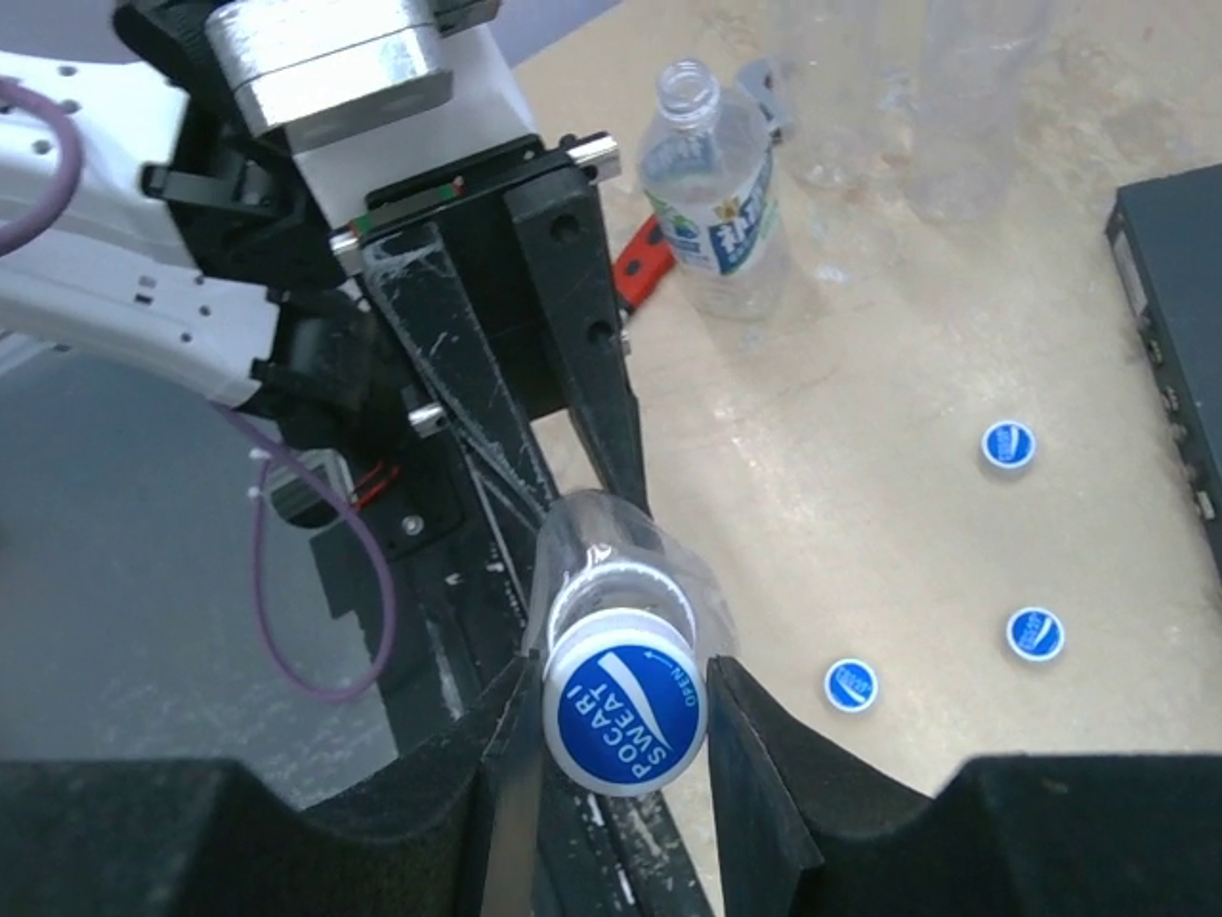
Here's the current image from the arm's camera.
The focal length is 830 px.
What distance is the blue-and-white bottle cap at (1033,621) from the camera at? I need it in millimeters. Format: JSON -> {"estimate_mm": 451}
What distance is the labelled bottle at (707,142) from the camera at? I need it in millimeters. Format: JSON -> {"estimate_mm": 424}
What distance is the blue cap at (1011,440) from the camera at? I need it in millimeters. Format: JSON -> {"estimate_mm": 483}
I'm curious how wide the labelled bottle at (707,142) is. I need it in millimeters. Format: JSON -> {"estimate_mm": 69}
